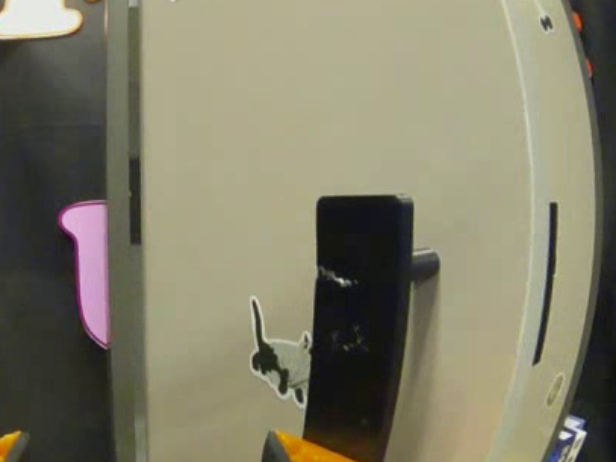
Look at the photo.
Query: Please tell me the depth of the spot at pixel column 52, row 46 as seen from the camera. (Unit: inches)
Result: Depth: 26.5 in.
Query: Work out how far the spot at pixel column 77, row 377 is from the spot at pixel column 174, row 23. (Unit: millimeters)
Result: I'd say 702 mm.
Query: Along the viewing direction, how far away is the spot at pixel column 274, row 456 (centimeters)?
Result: Around 13.3 cm.
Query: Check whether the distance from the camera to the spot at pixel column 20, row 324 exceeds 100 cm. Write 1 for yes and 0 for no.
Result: 0
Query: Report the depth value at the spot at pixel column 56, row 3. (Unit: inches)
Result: I'd estimate 26.4 in.
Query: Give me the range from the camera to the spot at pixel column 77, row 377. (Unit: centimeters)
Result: The camera is 72.1 cm from the spot at pixel column 77, row 377.
